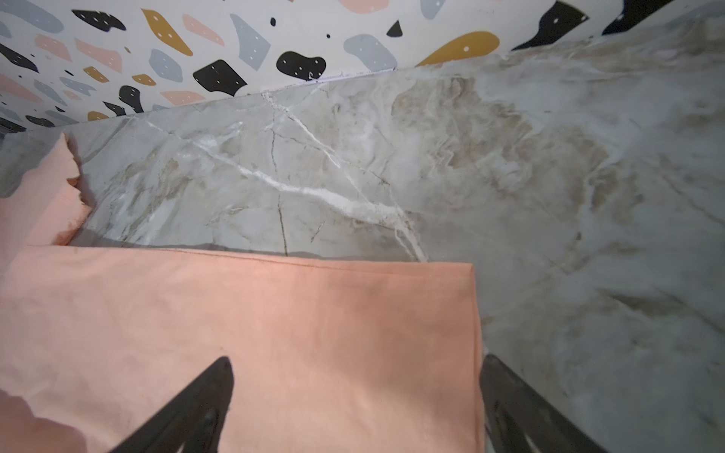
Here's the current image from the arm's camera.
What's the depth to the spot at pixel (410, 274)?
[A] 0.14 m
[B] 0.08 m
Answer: [A] 0.14 m
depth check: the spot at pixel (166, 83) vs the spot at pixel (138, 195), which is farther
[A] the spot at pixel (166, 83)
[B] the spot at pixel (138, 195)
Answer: [A] the spot at pixel (166, 83)
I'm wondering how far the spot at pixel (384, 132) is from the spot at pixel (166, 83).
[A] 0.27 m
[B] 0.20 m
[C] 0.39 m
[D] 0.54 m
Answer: [A] 0.27 m
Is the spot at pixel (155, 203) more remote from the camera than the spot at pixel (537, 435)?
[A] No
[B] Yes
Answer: [B] Yes
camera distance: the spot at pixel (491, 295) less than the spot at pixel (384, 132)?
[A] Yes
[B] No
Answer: [A] Yes
